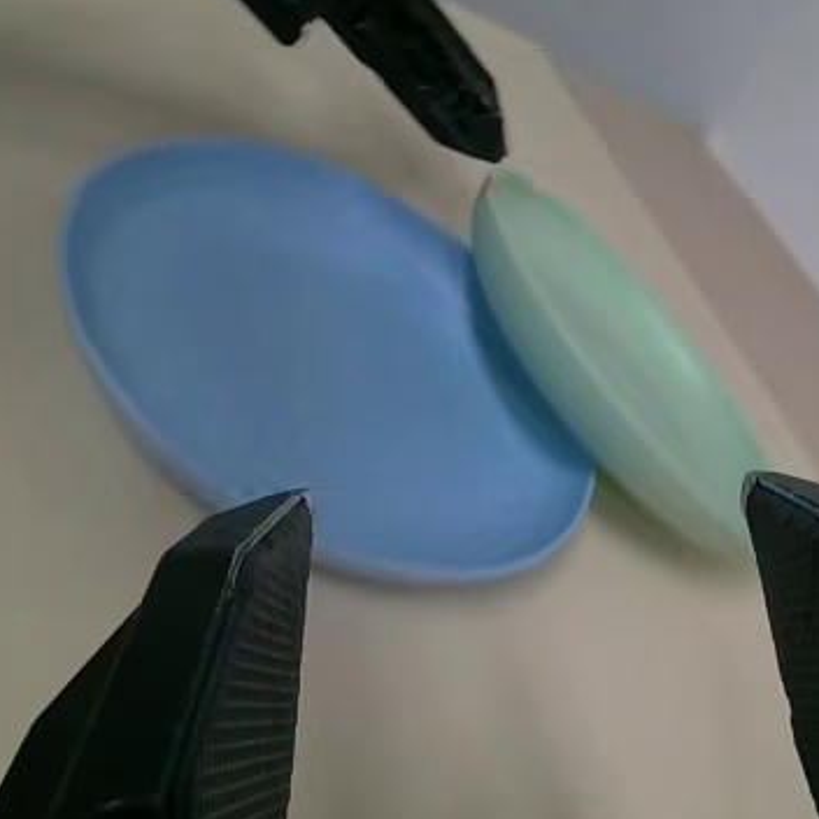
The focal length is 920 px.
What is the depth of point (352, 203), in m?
0.366
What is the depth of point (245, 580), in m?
0.074
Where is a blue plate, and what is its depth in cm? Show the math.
Location: (445, 471)
Edges: (65, 230), (590, 497)
Span in pixels = sqrt((590 - 65)^2 + (497 - 230)^2) = 589 px
Real span ≈ 19.3 cm
Distance = focal length * real span / span in pixels = 920 * 19.3 / 589 = 30.1 cm
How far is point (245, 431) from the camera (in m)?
0.267
